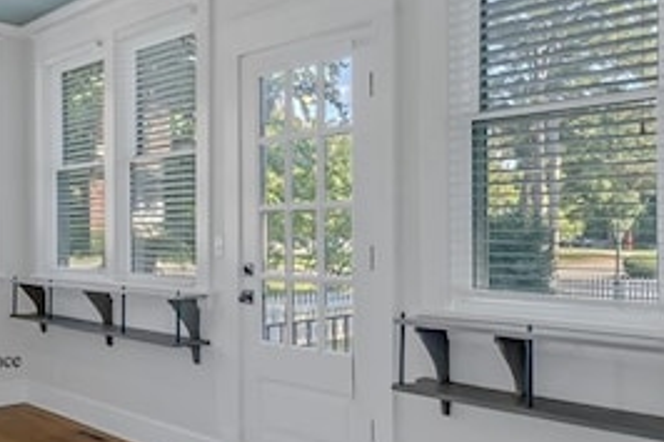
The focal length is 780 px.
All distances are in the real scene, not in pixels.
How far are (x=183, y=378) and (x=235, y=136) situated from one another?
1.41 meters

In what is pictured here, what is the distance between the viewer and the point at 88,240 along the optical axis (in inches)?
212

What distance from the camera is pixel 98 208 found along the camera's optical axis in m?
5.28

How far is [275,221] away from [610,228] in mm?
1750

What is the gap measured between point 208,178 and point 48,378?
2.44 meters

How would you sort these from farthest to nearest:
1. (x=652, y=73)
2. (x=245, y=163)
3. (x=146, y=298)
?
(x=146, y=298)
(x=245, y=163)
(x=652, y=73)

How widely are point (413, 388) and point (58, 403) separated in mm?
3419

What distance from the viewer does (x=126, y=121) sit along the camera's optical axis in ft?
16.3

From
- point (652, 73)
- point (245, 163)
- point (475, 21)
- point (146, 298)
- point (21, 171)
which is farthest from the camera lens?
point (21, 171)

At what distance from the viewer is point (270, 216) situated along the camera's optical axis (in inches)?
154

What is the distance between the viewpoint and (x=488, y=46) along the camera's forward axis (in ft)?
9.87

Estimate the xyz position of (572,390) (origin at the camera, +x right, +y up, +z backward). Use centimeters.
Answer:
(85, -60, -268)

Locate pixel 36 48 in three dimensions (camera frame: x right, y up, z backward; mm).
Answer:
(-2146, 1247, -5898)

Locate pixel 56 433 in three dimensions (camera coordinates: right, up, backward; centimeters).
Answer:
(-175, -136, -504)

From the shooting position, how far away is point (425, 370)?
10.4 ft

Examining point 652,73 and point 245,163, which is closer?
point 652,73

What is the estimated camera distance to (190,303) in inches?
166

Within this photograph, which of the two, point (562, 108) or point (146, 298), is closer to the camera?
point (562, 108)

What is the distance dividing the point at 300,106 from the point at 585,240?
5.27ft

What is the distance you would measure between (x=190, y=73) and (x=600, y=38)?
252 cm

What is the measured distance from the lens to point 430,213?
10.2ft

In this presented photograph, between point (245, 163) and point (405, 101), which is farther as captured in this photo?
point (245, 163)

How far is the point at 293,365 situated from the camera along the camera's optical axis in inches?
148
